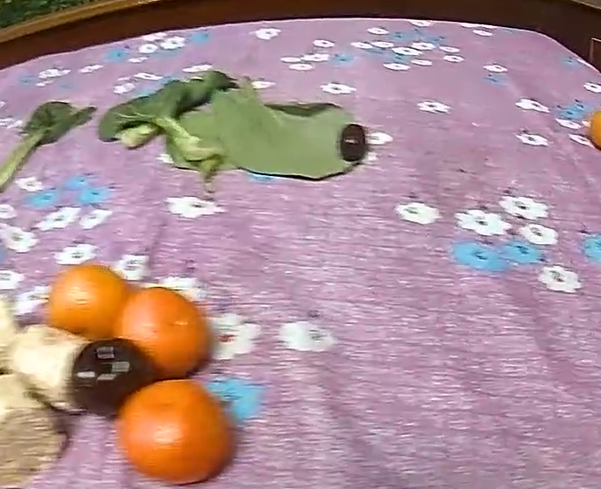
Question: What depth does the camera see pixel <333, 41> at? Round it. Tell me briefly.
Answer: The depth at pixel <333, 41> is 0.55 meters.

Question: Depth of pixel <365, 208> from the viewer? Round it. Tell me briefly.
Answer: In camera coordinates, pixel <365, 208> has a depth of 0.28 meters.

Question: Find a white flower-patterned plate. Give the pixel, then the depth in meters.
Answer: I can't tell, because I don't see any white flower-patterned plate.

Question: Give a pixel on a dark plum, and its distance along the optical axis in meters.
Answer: <111, 375>, 0.16 meters

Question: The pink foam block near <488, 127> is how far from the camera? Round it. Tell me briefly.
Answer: This photo doesn't show any pink foam block.

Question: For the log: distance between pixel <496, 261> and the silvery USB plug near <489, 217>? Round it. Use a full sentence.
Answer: I don't see the silvery USB plug anywhere in the frame.

